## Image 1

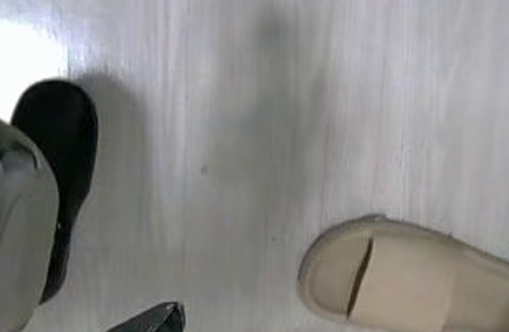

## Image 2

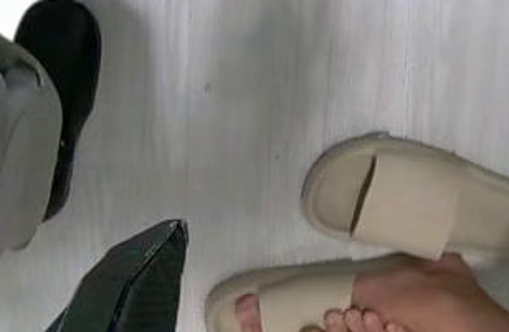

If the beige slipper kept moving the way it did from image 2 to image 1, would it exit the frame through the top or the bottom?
The bottom
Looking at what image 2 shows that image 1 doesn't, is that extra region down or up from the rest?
Down
